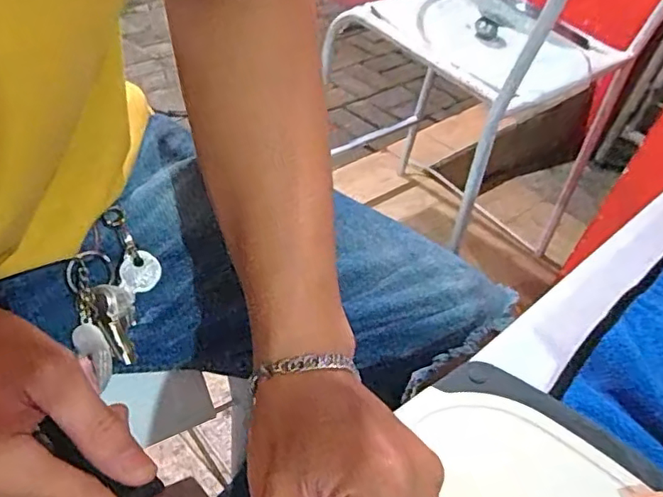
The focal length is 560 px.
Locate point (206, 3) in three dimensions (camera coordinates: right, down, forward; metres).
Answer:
(-0.065, -0.121, 0.303)

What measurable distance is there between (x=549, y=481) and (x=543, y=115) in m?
1.774

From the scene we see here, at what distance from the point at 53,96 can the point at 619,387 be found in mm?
337

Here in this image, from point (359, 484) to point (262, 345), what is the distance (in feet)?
0.282

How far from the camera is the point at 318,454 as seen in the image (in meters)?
0.219

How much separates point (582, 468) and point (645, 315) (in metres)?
0.148

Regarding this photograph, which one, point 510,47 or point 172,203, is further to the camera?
point 510,47

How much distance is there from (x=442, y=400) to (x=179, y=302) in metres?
0.173

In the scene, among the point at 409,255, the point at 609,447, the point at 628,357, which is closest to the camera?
the point at 609,447

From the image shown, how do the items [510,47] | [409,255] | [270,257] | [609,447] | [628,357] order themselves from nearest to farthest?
[270,257] < [609,447] < [628,357] < [409,255] < [510,47]

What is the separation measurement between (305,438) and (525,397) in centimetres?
15.7

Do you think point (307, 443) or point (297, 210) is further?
point (297, 210)

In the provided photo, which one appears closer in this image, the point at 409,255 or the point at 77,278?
the point at 77,278

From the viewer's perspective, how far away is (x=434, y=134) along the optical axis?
1.644 m

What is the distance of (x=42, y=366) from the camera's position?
22.3 cm

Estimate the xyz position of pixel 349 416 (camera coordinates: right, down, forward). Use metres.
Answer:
(0.007, 0.072, 0.231)

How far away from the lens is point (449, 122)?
165.1cm

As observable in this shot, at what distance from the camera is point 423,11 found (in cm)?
103.2

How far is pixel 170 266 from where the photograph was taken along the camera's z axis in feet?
1.164

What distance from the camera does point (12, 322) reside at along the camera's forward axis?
234 mm

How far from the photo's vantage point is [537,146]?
193.4 centimetres

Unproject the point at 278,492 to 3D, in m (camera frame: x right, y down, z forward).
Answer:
(-0.022, 0.100, 0.217)

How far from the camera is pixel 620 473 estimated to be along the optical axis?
0.295 meters
